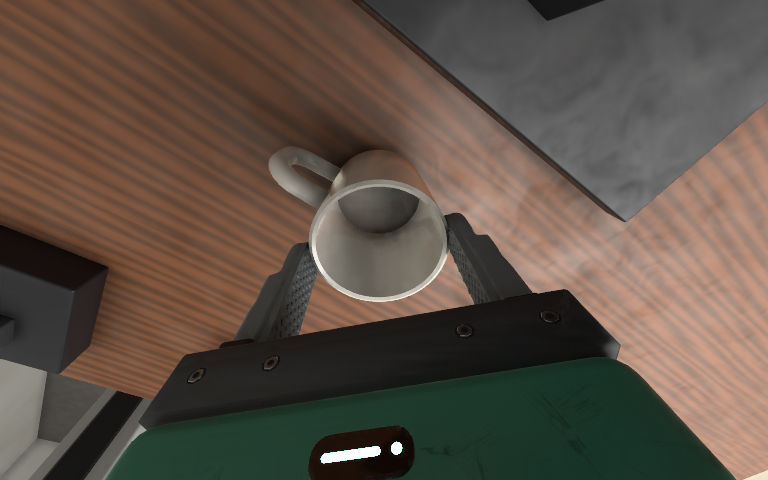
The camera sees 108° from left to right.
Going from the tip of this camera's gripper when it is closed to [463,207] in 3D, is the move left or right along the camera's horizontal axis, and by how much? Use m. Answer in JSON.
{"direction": "right", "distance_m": 0.070}

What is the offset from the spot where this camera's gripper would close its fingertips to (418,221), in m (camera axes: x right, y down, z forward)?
(0.030, -0.016, 0.048)

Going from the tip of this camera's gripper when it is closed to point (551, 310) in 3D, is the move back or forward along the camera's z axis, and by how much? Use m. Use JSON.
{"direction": "back", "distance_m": 0.095}

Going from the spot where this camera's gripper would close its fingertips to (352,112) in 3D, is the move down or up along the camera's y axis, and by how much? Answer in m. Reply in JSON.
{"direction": "up", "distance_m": 0.091}

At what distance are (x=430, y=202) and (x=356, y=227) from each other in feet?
0.346

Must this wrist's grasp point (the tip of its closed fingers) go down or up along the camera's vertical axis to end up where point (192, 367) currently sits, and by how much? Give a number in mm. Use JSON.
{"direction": "down", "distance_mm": 33}

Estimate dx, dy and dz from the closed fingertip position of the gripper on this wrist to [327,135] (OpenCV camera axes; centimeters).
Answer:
(-3.8, -7.8, 3.8)

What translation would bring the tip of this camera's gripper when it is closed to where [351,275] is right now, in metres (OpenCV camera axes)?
(-0.017, 0.021, 0.013)

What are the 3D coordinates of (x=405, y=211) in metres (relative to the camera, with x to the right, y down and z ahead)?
(0.018, -0.023, 0.227)

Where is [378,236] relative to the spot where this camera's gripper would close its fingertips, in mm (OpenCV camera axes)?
(-1, -5, 67)

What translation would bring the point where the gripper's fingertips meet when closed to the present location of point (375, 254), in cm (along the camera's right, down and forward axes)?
(-0.3, 0.9, 4.4)

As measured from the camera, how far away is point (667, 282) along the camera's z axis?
283 millimetres

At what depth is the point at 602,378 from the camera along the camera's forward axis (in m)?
0.053

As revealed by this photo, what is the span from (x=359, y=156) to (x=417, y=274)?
0.298 ft

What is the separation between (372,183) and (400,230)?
0.101 metres

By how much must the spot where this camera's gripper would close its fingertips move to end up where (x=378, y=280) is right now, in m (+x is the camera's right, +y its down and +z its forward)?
(0.000, 0.025, 0.017)

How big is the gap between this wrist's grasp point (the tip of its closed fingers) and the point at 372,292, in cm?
3.2

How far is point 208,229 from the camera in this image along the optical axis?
0.236 metres

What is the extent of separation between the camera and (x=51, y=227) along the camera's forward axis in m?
0.230

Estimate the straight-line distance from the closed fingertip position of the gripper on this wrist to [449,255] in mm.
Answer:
113
